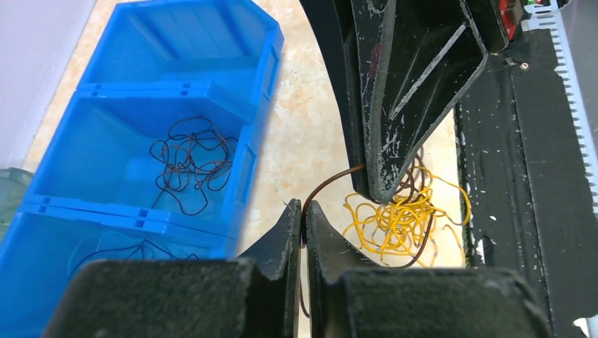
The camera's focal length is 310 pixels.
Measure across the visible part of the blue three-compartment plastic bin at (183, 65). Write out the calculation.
Real size ≈ 26.0 cm
Opposite edges: (54, 134), (241, 225)
Apparent size = √((241 - 54)² + (225 - 134)²) = 208 px
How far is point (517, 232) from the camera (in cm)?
31.5
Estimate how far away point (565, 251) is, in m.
0.297
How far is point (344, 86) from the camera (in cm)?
12.4
